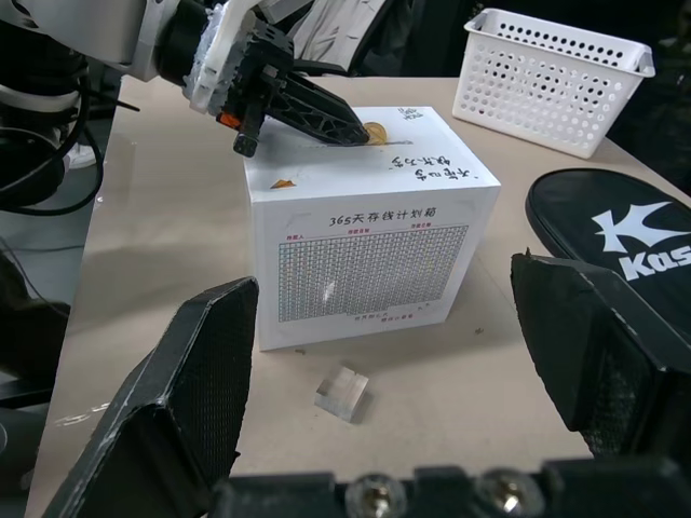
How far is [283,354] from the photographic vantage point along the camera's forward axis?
0.329 meters

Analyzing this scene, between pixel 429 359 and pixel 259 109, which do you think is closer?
pixel 259 109

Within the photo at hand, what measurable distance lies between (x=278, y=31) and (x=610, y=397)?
257 millimetres

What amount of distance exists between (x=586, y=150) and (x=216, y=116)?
53.3 centimetres

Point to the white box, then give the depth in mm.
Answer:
[367, 242], 283 mm

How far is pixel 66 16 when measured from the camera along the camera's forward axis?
0.216 m

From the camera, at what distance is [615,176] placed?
0.529 m

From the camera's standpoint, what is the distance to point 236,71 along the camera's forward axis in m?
0.244

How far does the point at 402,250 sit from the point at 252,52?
0.155m

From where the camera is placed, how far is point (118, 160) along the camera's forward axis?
1.660 feet

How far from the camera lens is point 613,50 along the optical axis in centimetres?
64.5

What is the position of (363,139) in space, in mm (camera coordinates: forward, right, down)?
(299, 14, -82)

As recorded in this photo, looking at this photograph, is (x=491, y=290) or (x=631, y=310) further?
(x=491, y=290)

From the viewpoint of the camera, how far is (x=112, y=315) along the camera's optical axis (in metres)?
0.342

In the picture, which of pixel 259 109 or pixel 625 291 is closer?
pixel 625 291

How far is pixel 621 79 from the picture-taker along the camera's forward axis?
0.530 metres

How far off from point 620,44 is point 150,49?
27.17 inches

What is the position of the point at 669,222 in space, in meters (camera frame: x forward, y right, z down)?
(0.464, 0.357, -0.038)
